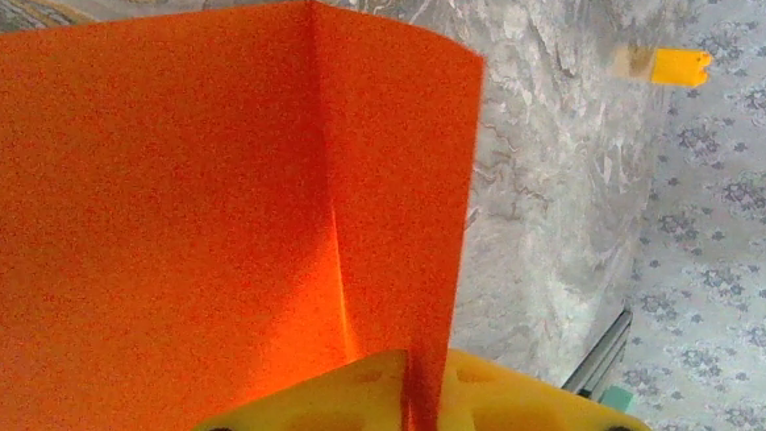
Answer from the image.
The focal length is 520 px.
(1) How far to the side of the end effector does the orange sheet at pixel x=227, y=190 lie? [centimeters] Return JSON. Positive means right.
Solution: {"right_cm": -4.3}
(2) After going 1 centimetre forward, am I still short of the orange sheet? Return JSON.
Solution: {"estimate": true}
